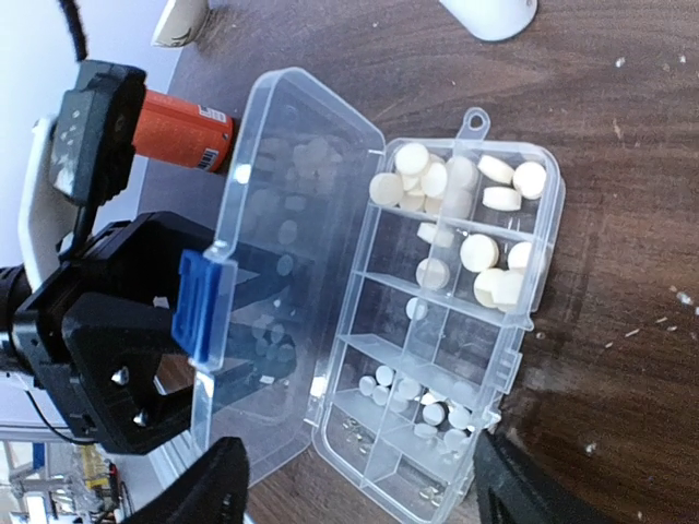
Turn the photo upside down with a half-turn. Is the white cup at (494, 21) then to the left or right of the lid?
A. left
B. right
A
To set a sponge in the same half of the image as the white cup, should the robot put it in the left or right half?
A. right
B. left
A
